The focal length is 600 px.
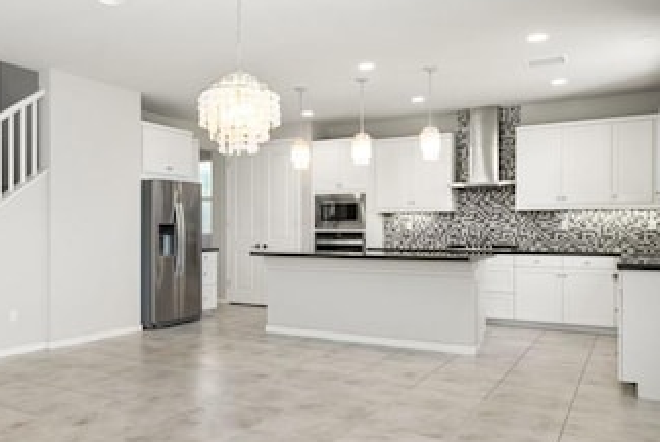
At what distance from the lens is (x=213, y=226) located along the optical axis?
949cm

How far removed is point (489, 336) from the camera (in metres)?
6.93

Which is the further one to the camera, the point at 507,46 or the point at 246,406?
the point at 507,46

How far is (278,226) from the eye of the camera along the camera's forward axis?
8.97 metres

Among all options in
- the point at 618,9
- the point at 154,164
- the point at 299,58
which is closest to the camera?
the point at 618,9

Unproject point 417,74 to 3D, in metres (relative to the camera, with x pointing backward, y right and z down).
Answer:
(-6.49, 0.86, -1.50)

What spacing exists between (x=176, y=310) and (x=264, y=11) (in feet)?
13.3

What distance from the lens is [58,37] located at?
4.80 meters

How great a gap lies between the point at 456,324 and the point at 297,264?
178 cm

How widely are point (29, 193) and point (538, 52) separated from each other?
4.91 m

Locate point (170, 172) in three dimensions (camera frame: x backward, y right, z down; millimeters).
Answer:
(-7394, -2037, -604)

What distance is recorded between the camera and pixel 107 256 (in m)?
6.35

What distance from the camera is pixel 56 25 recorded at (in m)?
4.51

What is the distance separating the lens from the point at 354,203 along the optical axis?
869 centimetres

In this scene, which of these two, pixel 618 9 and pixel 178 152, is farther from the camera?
pixel 178 152

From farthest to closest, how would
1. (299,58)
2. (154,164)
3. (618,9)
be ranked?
(154,164), (299,58), (618,9)

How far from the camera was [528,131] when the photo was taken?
26.0 feet

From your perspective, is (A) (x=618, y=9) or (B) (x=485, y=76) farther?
(B) (x=485, y=76)

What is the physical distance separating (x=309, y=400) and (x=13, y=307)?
309 cm

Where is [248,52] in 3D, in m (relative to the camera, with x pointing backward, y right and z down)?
(-5.42, -0.76, -1.52)

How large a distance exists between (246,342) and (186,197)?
221cm

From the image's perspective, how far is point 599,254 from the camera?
7342mm

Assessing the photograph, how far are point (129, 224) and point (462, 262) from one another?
364 cm
